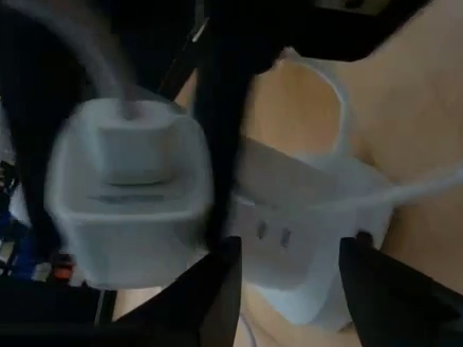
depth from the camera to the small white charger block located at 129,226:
77 mm
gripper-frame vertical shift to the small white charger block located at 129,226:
up 22 mm
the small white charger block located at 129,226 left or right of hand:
left
